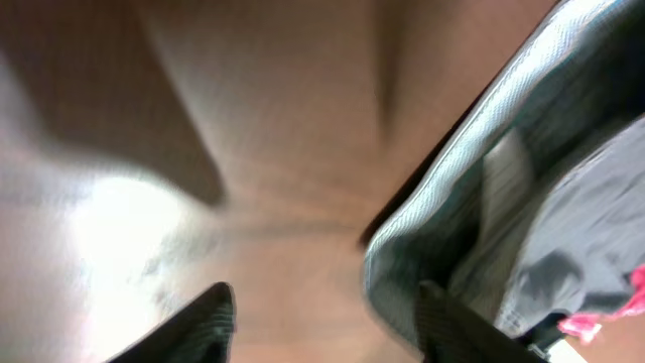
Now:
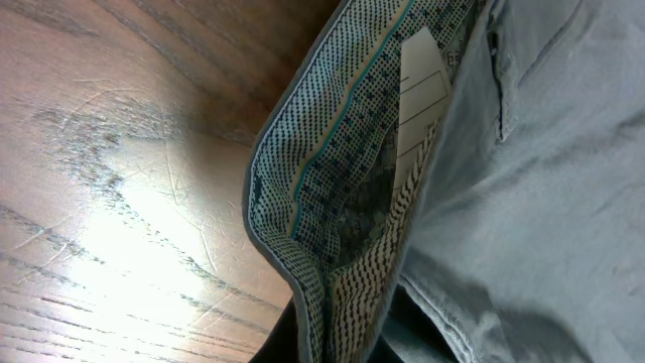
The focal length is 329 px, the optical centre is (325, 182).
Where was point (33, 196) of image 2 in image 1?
[91, 322]
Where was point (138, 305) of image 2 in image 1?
hidden
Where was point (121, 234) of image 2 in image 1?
hidden
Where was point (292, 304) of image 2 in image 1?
on the gripper
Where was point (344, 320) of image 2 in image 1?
on the gripper
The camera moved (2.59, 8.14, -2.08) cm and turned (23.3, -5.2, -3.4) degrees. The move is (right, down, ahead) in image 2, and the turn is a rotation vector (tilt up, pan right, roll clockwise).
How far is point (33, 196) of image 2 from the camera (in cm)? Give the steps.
Same point in image 1: (91, 322)
Lens distortion: small
With the camera's turn undone = (91, 322) rotated by (-23.3, 5.2, 3.4) degrees = (59, 487)
Parallax in y = 487 - 196 = 291 px
Pixels from centre = 487 - 182 = 305 px
Depth = (focal length × move down - pixels from centre × move ahead) / parallax = (329 × 8.14 - 305 × (-2.08)) / 291 = (2678.06 - (-634.4)) / 291 = 3312.46 / 291 = 11.4 cm
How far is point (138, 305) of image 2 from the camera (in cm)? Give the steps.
Same point in image 1: hidden, so can't triangulate
Depth by eye ≈ 13.8 cm
